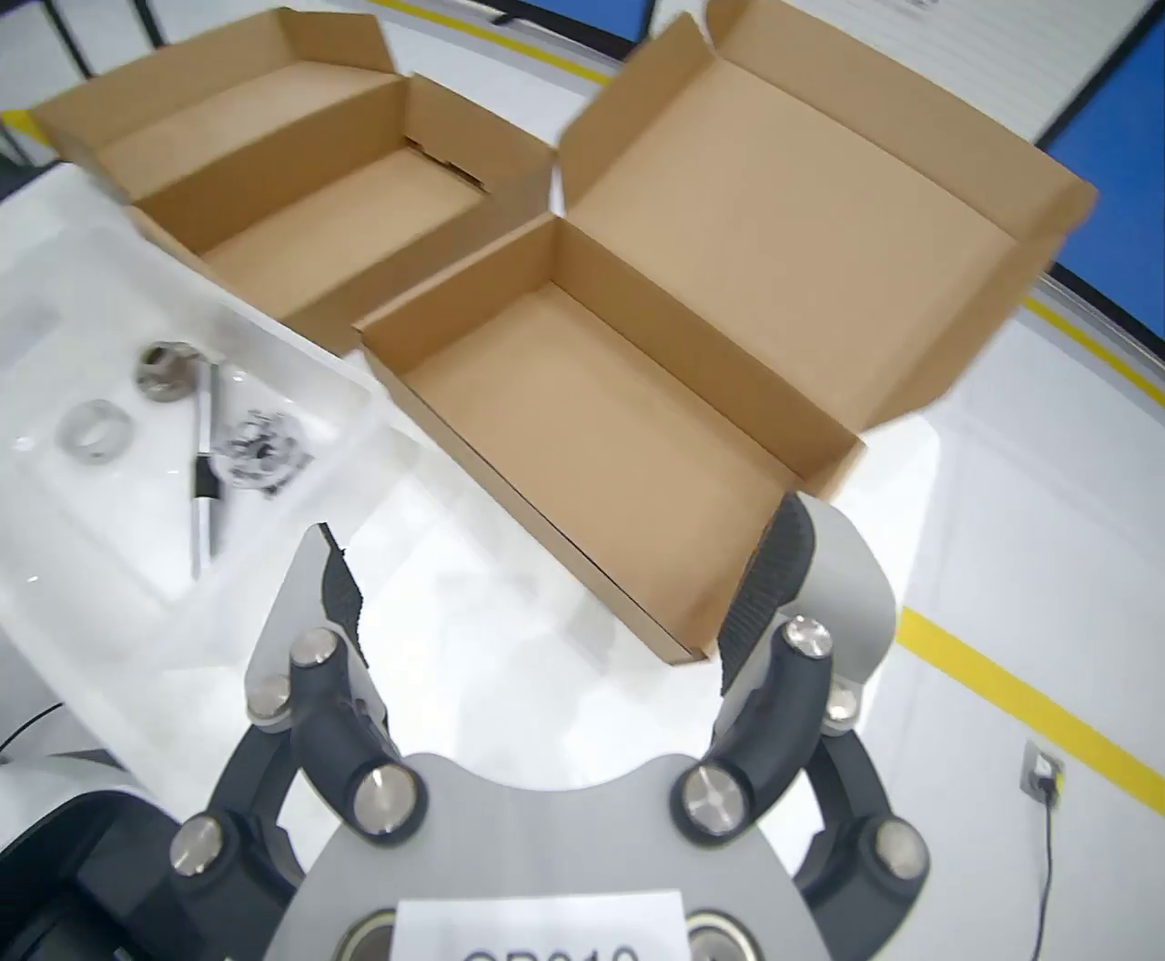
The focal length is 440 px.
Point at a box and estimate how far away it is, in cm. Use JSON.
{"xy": [790, 241], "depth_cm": 33.5}
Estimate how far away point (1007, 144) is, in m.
0.298
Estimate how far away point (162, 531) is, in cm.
29.3
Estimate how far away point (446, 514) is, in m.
0.321
